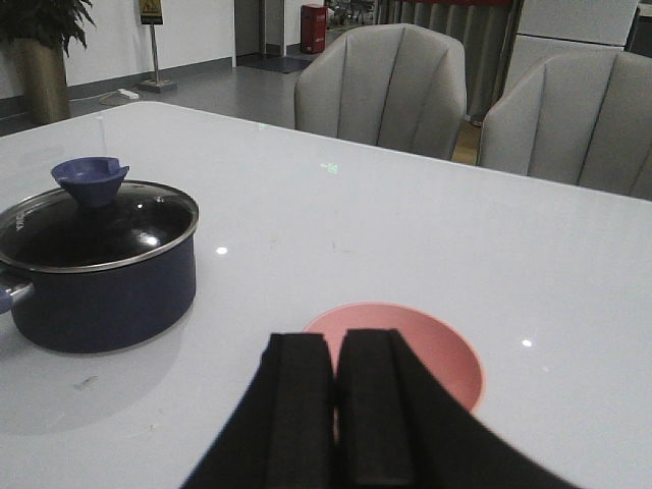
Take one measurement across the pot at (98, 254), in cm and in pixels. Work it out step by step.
Real size ~ 16.9 cm
Edges: (99, 157), (99, 351)
Apparent size = 351 - 157 = 194 px
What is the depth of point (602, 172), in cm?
118.4
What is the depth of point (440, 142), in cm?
127.9
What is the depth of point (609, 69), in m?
1.174
